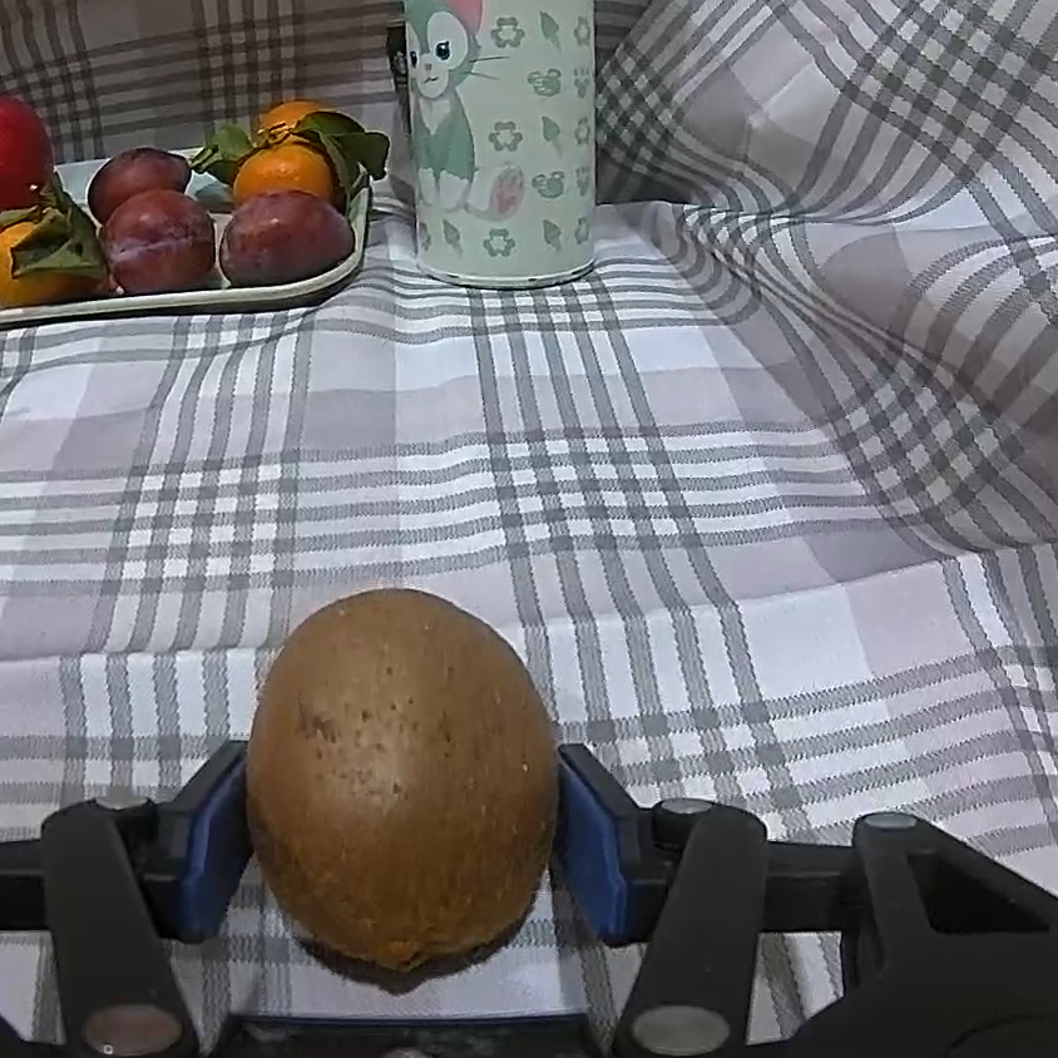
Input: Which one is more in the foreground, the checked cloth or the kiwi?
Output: the kiwi
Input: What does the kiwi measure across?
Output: 4.1 centimetres
